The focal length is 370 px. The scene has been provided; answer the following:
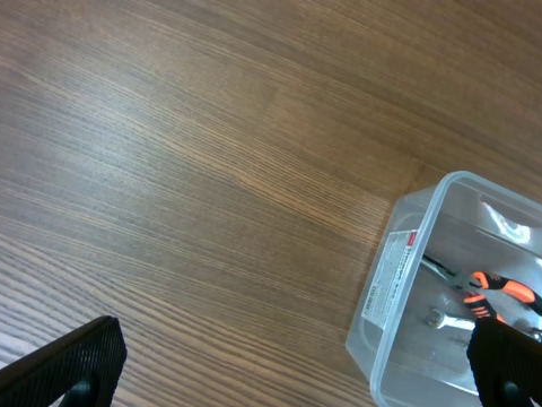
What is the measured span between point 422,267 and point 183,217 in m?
0.238

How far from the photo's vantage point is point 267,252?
1.125 ft

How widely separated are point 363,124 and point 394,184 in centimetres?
6.8

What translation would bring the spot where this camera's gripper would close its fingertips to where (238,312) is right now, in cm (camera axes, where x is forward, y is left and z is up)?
(24.1, 3.5, -6.5)

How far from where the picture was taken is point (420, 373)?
13.81 inches

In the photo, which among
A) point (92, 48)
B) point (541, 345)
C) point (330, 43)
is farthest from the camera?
point (330, 43)

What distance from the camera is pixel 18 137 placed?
32.7cm

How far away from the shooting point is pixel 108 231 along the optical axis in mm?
329

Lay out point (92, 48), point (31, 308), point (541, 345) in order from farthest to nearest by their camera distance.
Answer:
1. point (92, 48)
2. point (31, 308)
3. point (541, 345)

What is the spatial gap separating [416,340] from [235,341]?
0.177m

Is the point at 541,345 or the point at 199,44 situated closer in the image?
the point at 541,345

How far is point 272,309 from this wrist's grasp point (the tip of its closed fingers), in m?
0.253

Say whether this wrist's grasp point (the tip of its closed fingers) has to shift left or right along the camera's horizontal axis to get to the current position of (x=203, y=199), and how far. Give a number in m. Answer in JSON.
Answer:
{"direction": "left", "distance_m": 0.067}

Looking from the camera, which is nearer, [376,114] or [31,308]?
[31,308]

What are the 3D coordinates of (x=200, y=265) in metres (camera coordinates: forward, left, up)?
(0.336, 0.063, -0.055)

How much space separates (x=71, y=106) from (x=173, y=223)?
0.440 ft

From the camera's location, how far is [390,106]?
0.367 metres

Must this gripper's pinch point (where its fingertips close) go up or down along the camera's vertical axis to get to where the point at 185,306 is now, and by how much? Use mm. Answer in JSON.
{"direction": "down", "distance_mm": 58}

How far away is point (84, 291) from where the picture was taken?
0.324m

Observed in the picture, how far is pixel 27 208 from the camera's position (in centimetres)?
32.3

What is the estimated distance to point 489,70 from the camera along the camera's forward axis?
1.257ft

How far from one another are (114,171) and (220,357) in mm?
190

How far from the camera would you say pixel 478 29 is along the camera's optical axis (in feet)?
1.264

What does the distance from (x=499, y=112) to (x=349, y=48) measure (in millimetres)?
181

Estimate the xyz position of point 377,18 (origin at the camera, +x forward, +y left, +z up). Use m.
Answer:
(0.373, -0.111, 0.192)

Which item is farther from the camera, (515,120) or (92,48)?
(515,120)

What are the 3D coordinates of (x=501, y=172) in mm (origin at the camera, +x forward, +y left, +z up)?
(377, -250, 34)
